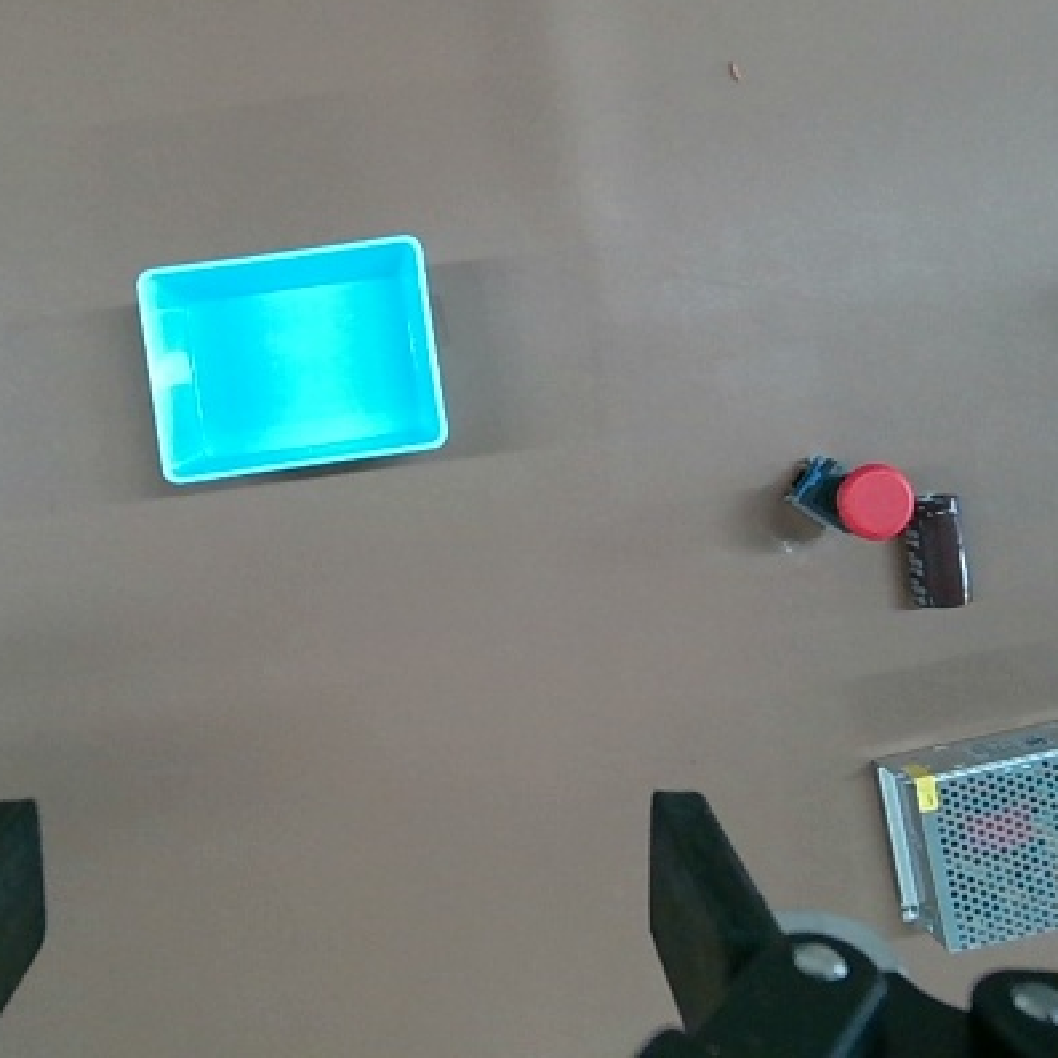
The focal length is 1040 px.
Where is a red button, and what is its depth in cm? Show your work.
Position in the image: (872, 499)
Endpoints: (838, 502), (912, 502)
Size in the image = 912 - 838 = 74 px
Real size ≈ 3.8 cm
Depth = focal length × real size / size in the image = 1040 × 3.8 / 74 = 53.4 cm
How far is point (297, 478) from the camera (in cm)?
58.5
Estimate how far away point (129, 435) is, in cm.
58.3
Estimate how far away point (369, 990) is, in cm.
58.5
